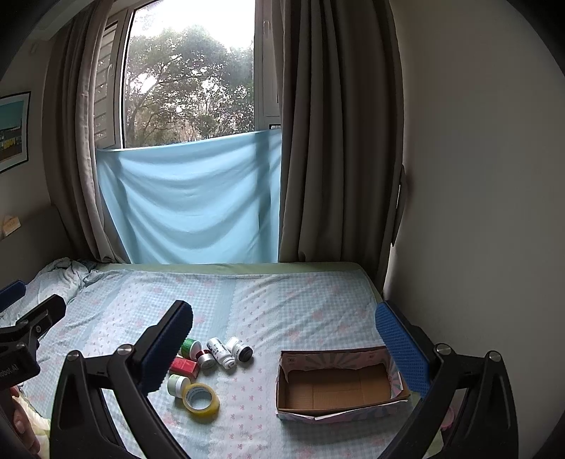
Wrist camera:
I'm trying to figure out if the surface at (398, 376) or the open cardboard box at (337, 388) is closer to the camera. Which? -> the surface at (398, 376)
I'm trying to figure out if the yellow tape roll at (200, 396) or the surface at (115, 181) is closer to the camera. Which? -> the yellow tape roll at (200, 396)
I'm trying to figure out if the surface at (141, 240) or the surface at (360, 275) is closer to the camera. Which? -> the surface at (360, 275)
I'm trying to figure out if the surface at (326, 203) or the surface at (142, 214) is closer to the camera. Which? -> the surface at (326, 203)
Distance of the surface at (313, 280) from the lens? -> 905 mm
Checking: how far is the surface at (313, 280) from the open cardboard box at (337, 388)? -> 490 mm
